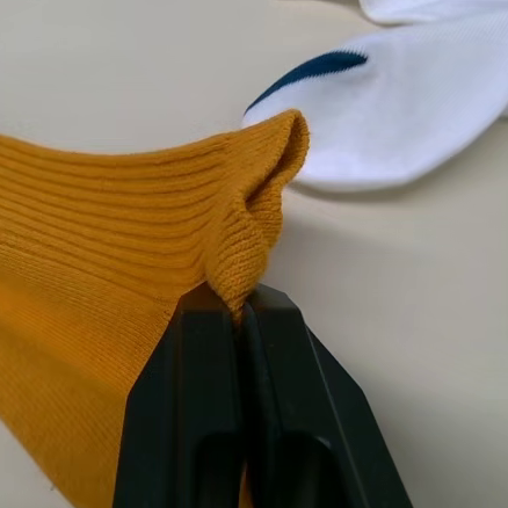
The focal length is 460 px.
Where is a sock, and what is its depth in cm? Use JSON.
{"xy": [42, 263], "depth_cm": 13.0}
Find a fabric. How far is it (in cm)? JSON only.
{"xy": [430, 81], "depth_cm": 16.1}
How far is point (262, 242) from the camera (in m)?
0.086
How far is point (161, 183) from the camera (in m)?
0.125
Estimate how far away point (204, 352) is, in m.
0.067
